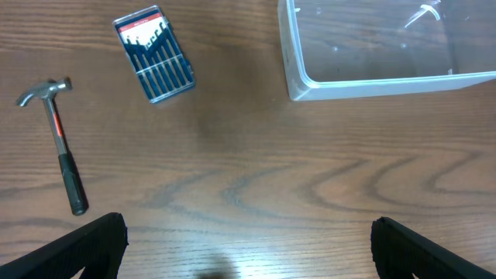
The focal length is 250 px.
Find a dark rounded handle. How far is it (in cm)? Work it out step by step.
Pixel: (78, 202)
Endpoints: (64, 154), (81, 214)
Span in the image = √((81 - 64)² + (214 - 154)²) = 62 px
Actual span ≈ 8.1 cm
Depth = focal length × actual span / span in the image = 250 × 8.1 / 62 = 32.7 cm
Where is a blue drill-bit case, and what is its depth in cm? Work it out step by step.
Pixel: (160, 64)
Endpoints: (132, 64), (176, 42)
Span in the image = √((176 - 132)² + (64 - 42)²) = 49 px
Actual span ≈ 7.0 cm
Depth = focal length × actual span / span in the image = 250 × 7.0 / 49 = 35.7 cm
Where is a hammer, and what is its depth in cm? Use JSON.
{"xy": [45, 90], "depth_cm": 33.6}
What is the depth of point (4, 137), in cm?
32.8
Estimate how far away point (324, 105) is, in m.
0.382
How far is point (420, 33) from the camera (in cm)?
41.9
